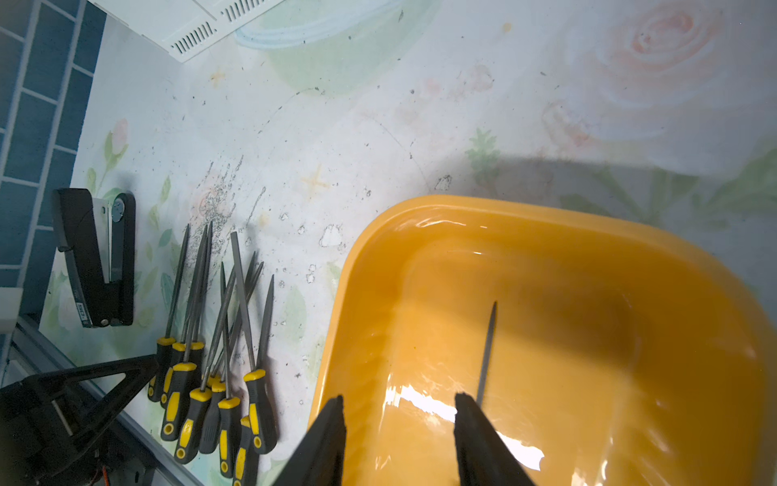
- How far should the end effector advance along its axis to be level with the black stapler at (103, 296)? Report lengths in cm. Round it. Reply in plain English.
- Measured along the approach axis, the fingertips are short of the black stapler at (103, 296) by 19 centimeters.
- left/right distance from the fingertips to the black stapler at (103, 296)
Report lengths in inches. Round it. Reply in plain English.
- The lateral shift required before the jaws line up with the black stapler at (103, 296) is 13 inches to the left.
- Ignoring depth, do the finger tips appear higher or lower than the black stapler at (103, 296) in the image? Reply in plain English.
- In the image, the finger tips appear lower than the black stapler at (103, 296).
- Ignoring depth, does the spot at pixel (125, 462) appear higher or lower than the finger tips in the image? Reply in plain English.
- The spot at pixel (125, 462) is lower in the image.
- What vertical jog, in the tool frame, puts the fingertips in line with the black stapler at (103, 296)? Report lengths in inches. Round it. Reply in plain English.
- The TCP, moving up or down in the end effector's frame to center on the black stapler at (103, 296), needs to go 4 inches down.
